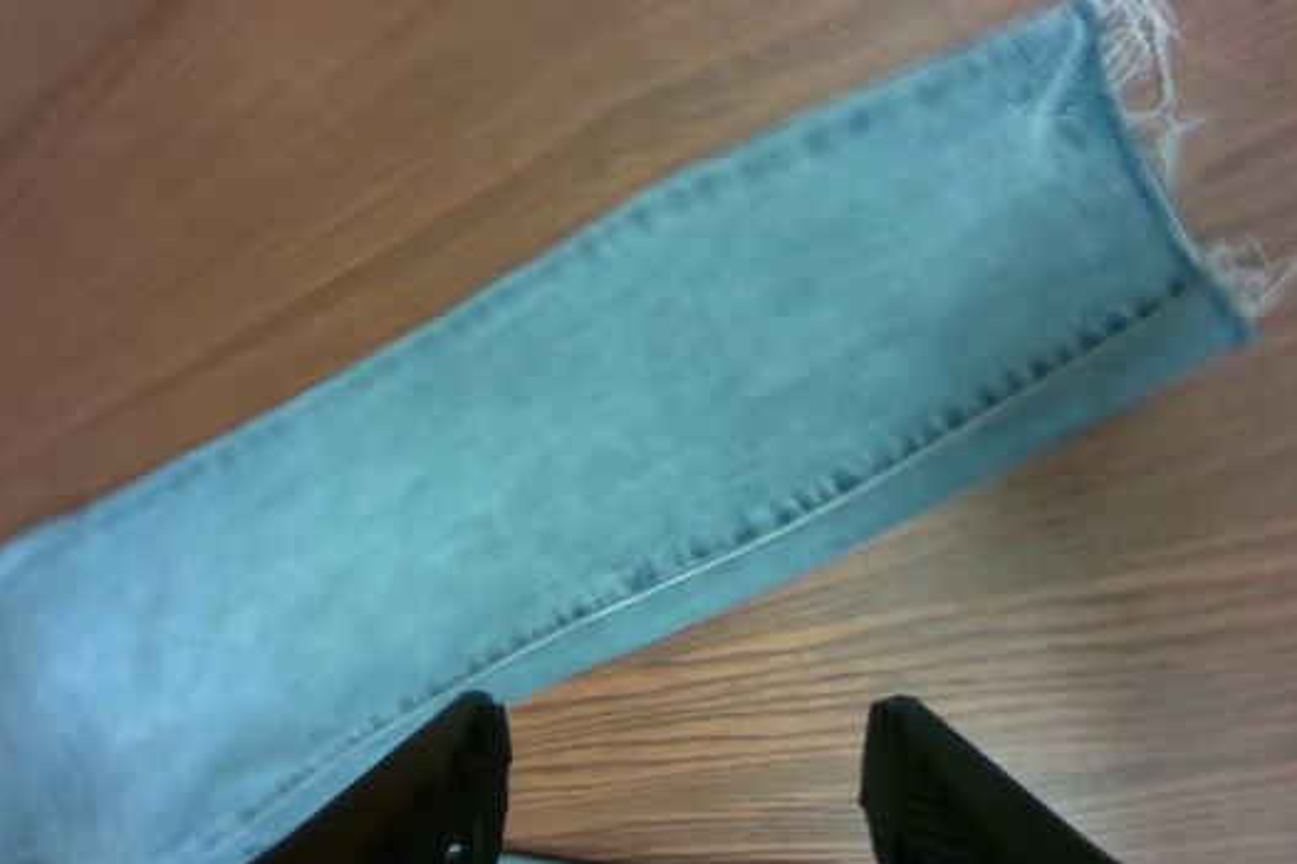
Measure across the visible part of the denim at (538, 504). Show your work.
Real size ≈ 16.9 cm
Edge pixels: (442, 318), (617, 654)
Apparent size = √((617 − 442)² + (654 − 318)²) = 379 px
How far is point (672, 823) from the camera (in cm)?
36.0
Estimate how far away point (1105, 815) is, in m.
0.29
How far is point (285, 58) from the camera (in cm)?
37.1
